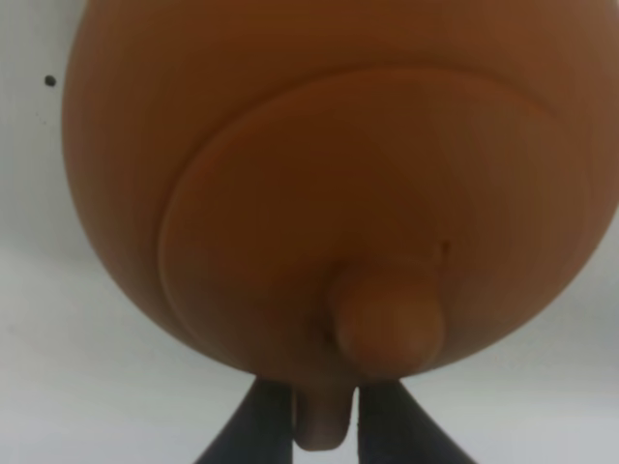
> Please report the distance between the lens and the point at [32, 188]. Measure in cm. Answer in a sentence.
The camera sees the point at [32, 188] at a depth of 15.4 centimeters.
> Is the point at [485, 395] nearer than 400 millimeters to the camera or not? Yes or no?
yes
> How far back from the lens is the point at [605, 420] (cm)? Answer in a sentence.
From the lens, the point at [605, 420] is about 25.1 centimeters away.
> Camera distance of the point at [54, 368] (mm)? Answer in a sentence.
The camera sees the point at [54, 368] at a depth of 201 millimeters.
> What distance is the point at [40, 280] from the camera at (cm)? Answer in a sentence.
The depth of the point at [40, 280] is 17.4 centimeters.
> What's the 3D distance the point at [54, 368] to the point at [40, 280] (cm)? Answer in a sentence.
The point at [54, 368] and the point at [40, 280] are 4.2 centimeters apart.
